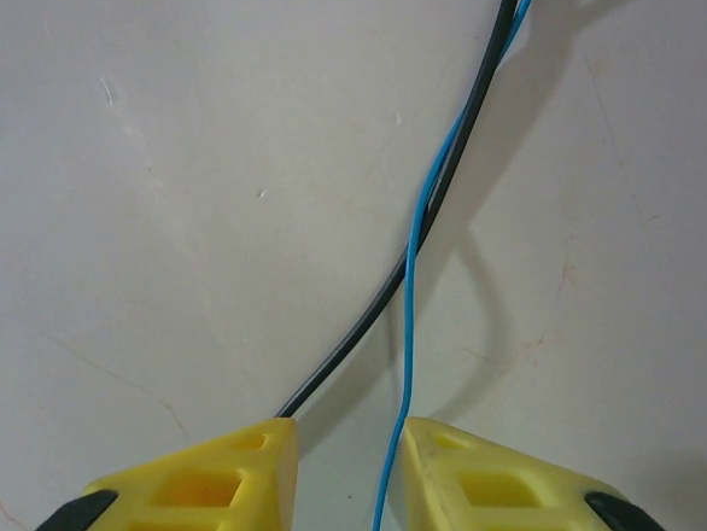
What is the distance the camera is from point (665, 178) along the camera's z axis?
10.4 centimetres

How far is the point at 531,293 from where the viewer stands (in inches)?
4.39

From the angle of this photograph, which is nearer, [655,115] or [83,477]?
[655,115]

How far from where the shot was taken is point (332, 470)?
0.13 metres

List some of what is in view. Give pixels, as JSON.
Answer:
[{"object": "blue cable", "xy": [410, 290]}, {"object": "black cable", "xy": [343, 349]}]

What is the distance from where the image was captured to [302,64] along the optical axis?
0.11 m

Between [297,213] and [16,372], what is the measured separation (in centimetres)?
9.4

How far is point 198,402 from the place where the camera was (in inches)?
4.97

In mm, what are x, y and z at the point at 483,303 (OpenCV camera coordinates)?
(31, 9, 113)

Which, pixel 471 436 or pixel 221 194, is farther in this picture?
pixel 221 194

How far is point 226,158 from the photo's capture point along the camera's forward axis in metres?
0.11

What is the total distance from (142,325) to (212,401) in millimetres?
27

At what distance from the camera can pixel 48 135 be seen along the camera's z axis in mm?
117

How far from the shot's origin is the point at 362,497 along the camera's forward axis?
0.414 ft

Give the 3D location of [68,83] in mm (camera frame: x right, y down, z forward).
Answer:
(-70, -44, 114)

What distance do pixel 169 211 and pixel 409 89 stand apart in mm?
65

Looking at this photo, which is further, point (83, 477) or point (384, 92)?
point (83, 477)

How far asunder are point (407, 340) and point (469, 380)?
0.060ft
